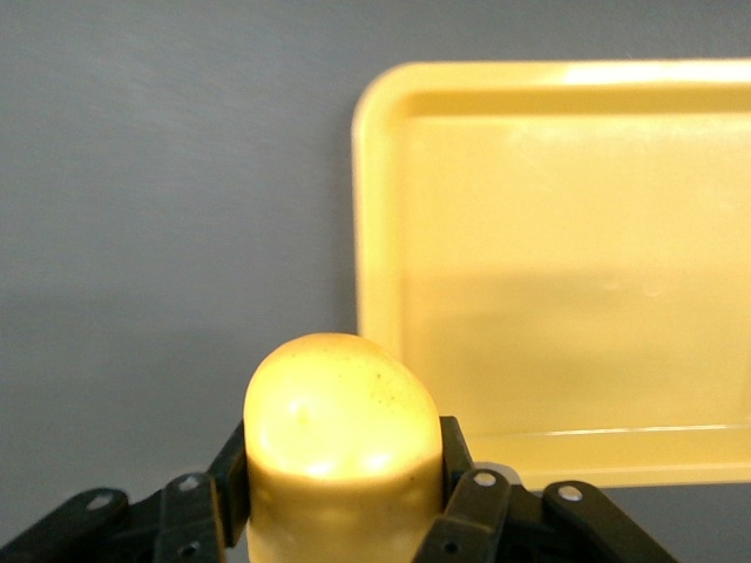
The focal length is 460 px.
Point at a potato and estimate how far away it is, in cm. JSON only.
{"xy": [340, 440], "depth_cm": 13.0}
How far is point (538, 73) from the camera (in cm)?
25.3
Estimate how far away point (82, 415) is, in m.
0.313
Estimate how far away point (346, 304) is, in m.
0.301
